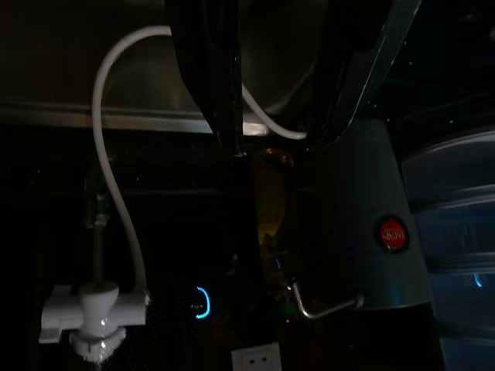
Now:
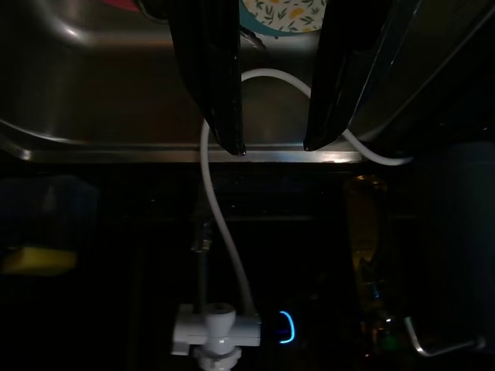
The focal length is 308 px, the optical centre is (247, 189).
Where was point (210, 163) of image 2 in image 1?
[105, 129]
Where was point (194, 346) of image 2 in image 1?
[69, 331]
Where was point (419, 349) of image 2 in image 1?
[304, 312]
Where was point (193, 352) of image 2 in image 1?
[69, 338]
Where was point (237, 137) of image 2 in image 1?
on the gripper
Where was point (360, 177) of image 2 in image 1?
[268, 150]
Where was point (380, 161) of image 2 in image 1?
[284, 135]
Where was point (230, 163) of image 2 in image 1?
[130, 131]
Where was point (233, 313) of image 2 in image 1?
[115, 291]
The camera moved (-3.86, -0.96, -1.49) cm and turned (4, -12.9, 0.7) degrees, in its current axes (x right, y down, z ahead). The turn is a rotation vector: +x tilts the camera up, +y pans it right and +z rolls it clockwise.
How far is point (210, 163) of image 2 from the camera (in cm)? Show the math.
Same point in image 1: (105, 129)
Lens distortion: small
Without the rotation = (105, 129) rotated by (-4, 12.9, -0.7) degrees = (183, 156)
Parallax in x = 183 − 210 = -27 px
Pixels from centre = 183 − 247 = -64 px
Depth = (focal length × move right − pixels from centre × move ahead) / parallax = (308 × (-3.86) − (-64) × (-1.49)) / (-27) = (-1188.88 − 95.36) / (-27) = -1284.24 / (-27) = 47.6 cm
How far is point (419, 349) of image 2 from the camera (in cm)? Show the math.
Same point in image 1: (304, 312)
Lens distortion: small
Without the rotation = (304, 312) rotated by (-4, 12.9, -0.7) degrees = (385, 347)
Parallax in x = 385 − 419 = -34 px
Pixels from centre = 385 − 247 = 138 px
Depth = (focal length × move right − pixels from centre × move ahead) / parallax = (308 × (-3.86) − 138 × (-1.49)) / (-34) = (-1188.88 − (-205.62)) / (-34) = -983.26 / (-34) = 28.9 cm
